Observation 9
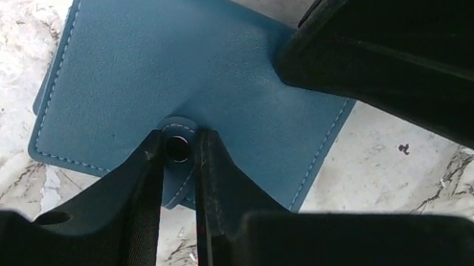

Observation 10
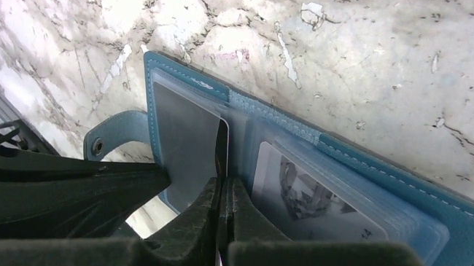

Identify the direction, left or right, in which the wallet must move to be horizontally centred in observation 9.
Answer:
right
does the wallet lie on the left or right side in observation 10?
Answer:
right
